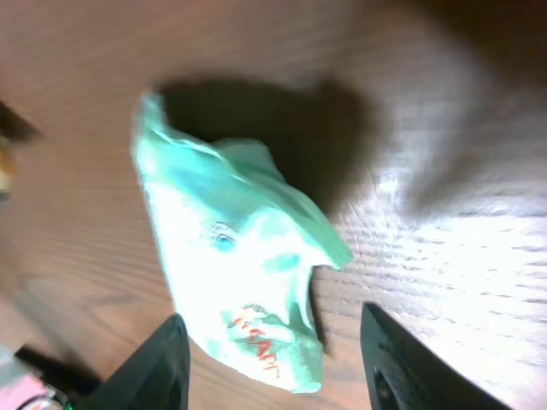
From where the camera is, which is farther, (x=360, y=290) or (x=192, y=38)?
(x=360, y=290)

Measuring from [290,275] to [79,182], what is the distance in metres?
0.13

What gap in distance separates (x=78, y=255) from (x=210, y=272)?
0.17 m

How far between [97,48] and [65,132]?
0.06 m

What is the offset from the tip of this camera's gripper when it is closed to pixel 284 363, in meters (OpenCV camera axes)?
(0.007, 0.022, 0.037)

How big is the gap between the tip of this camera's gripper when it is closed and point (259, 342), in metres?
0.04

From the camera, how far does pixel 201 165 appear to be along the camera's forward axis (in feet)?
0.33

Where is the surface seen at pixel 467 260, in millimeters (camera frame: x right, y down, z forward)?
(54, 15, 104)

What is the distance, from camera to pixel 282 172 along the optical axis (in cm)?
11.7

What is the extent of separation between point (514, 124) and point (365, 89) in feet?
0.11

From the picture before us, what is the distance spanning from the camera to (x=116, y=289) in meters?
0.24

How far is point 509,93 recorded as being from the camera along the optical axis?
7.7cm

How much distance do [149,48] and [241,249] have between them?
69mm

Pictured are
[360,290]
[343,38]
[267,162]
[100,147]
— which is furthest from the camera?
[100,147]

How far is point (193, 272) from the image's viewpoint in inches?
4.52

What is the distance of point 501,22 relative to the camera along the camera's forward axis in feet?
0.23

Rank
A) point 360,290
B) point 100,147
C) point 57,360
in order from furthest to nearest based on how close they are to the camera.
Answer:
point 57,360 > point 100,147 > point 360,290

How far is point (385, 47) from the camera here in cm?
8.2

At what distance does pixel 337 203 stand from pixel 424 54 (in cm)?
4.8

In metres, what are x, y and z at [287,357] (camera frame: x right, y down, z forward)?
(0.005, 0.054, 0.131)

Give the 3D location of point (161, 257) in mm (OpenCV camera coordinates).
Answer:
(-57, 27, 188)

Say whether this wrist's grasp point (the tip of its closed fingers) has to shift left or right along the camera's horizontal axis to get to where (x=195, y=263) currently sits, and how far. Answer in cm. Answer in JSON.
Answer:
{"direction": "left", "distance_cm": 2.1}

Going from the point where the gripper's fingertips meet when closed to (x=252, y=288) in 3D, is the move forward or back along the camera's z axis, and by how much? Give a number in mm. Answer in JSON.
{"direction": "forward", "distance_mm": 19}

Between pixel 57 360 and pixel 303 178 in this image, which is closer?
pixel 303 178

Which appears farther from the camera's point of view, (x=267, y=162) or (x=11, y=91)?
(x=11, y=91)

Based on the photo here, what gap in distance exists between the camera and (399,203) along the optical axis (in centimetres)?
10.4

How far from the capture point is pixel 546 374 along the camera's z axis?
0.375ft
